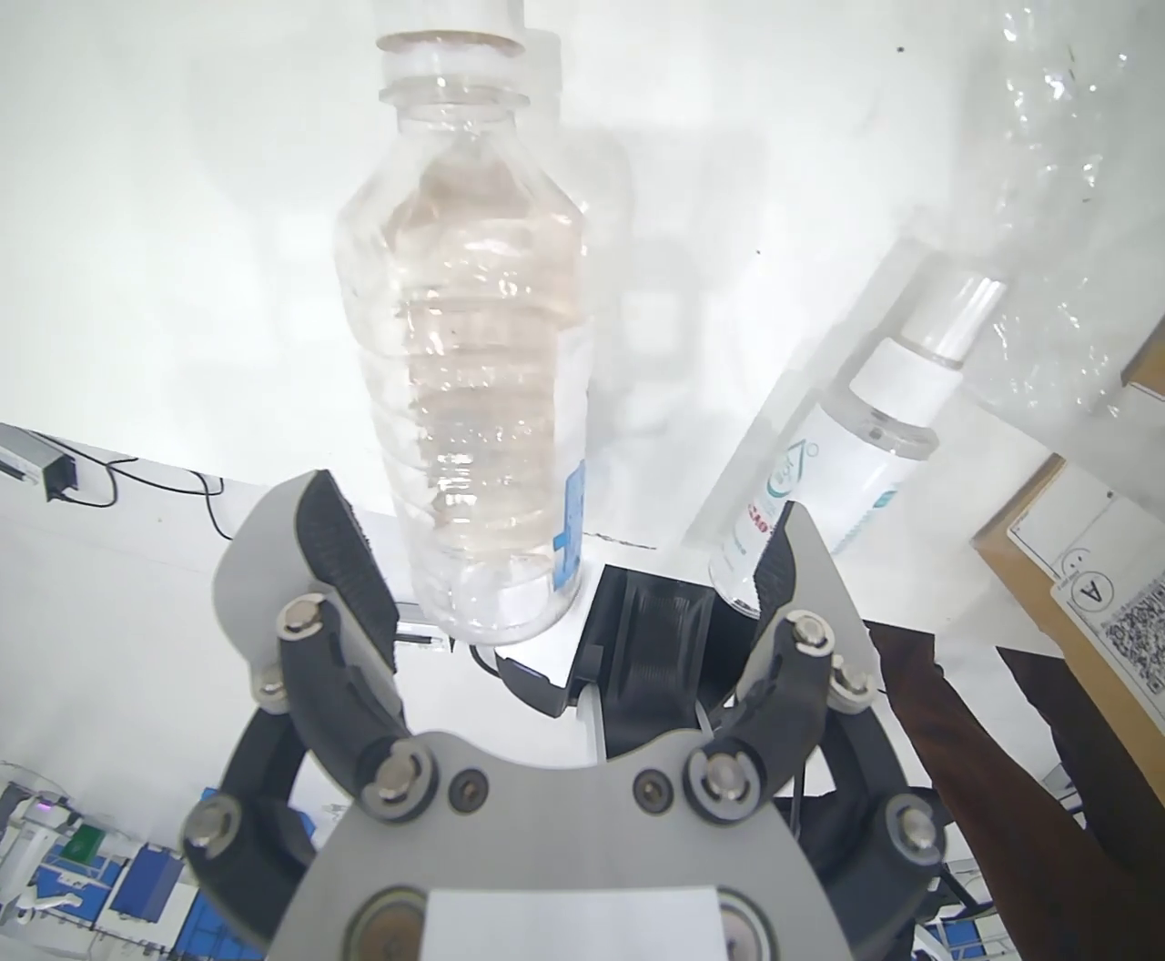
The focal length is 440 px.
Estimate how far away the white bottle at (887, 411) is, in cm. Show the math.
Real span ≈ 13.8 cm
Endpoints: (724, 598), (1001, 282)
Span in pixels = sqrt((1001 - 724)^2 + (598 - 282)^2) = 420 px
Distance = focal length * real span / span in pixels = 440 * 13.8 / 420 = 14.5 cm
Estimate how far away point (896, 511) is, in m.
0.192
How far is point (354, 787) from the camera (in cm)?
6.3
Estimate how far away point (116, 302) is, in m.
0.152
